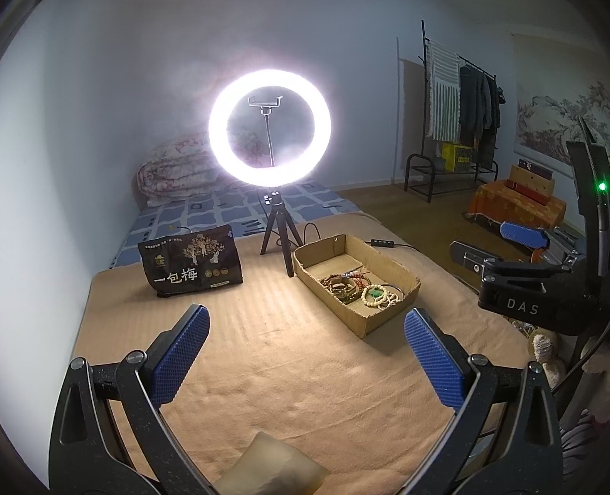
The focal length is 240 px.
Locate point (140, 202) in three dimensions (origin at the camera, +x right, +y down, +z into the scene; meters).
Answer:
(-0.895, -0.239, 1.049)

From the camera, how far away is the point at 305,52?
1352mm

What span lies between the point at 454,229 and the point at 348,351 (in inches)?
57.70

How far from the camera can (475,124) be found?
160.2 centimetres

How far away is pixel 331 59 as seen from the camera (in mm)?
1446

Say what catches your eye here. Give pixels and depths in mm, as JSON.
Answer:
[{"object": "tan blanket", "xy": [289, 367], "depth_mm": 367}]

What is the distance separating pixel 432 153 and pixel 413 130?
12.36 inches

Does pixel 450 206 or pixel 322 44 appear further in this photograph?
pixel 450 206

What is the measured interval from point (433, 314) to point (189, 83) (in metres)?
1.771

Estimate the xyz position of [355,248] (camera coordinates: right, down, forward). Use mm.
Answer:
(131, 4, 613)

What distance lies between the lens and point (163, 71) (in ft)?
3.379

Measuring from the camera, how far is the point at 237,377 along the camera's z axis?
0.348 metres

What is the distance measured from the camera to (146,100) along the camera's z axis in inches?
42.62

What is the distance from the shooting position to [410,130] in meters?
2.049

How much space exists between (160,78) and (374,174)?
202.3cm

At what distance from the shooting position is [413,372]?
337mm

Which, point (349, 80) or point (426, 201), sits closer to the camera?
point (349, 80)

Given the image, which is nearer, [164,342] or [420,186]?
[164,342]
